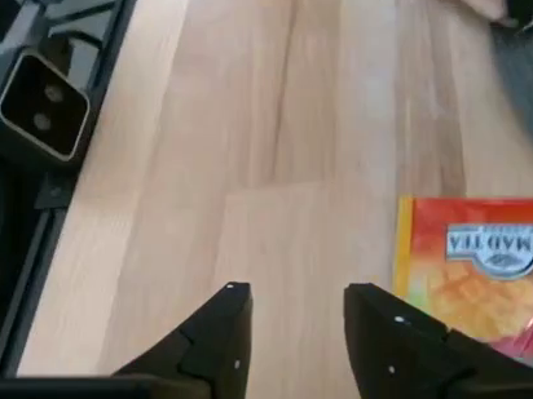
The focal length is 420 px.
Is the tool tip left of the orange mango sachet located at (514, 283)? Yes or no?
Yes
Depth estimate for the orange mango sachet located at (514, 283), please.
~12.7 cm
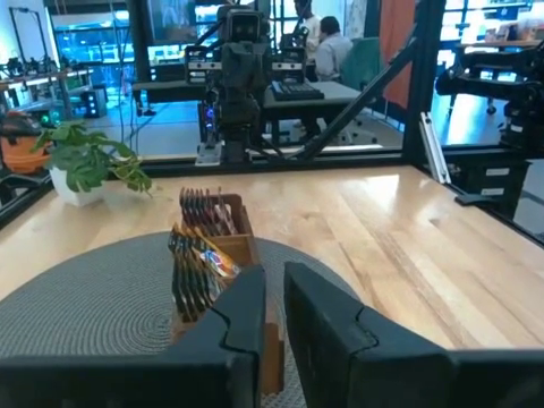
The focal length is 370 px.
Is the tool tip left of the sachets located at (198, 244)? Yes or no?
No
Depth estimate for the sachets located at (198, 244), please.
~33.1 cm
